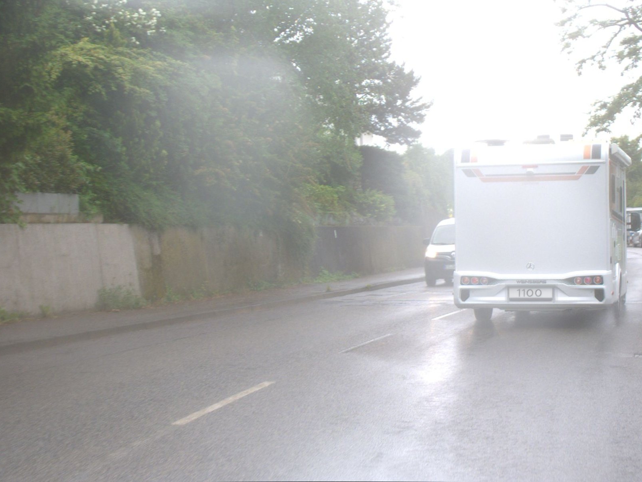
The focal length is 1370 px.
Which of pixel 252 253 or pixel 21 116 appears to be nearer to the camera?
pixel 21 116

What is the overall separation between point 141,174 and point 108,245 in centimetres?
225

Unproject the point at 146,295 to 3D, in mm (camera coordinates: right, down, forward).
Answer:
(-3122, 968, 24581)

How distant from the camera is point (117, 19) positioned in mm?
26499

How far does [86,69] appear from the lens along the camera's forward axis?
25.8 m

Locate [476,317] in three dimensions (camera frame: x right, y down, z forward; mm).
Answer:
(2171, 1064, 19185)

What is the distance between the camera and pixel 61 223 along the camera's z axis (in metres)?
22.4

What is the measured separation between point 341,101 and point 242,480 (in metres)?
26.8

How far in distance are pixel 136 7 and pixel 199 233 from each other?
475 cm

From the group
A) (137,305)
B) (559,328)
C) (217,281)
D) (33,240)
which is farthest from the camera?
(217,281)

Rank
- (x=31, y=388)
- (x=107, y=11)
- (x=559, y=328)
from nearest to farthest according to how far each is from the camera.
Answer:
(x=31, y=388) → (x=559, y=328) → (x=107, y=11)

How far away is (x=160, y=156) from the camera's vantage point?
26013mm

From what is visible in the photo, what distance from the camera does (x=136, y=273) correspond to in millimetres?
24998

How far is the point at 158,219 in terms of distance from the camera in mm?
26168

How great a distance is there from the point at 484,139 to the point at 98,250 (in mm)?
7067

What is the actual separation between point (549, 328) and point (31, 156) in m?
7.45

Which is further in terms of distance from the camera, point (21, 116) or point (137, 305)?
point (137, 305)

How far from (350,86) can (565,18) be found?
72.3ft

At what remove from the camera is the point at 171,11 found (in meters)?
27.4

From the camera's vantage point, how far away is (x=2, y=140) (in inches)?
690

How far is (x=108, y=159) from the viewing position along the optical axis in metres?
25.7

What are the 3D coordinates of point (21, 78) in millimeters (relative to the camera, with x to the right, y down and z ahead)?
(-3749, -2017, 17208)

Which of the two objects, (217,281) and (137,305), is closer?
(137,305)
